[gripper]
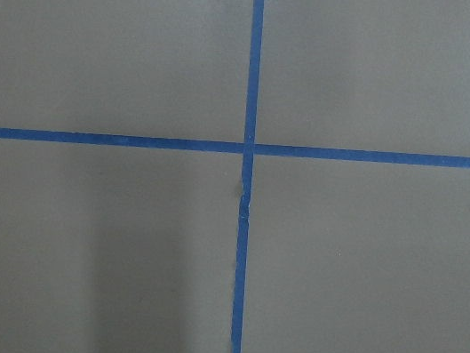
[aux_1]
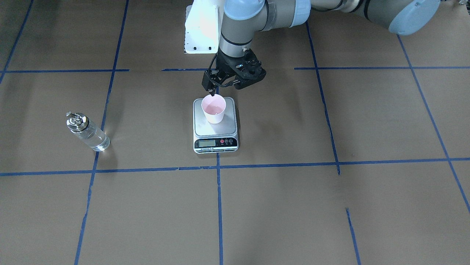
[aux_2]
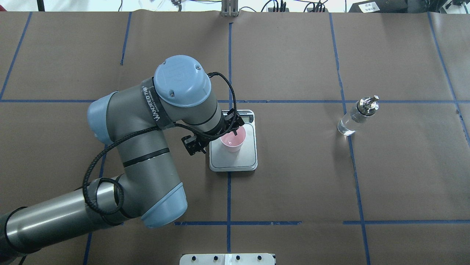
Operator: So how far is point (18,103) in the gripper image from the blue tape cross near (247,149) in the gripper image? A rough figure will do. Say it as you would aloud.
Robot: Two hundred twenty-eight millimetres.
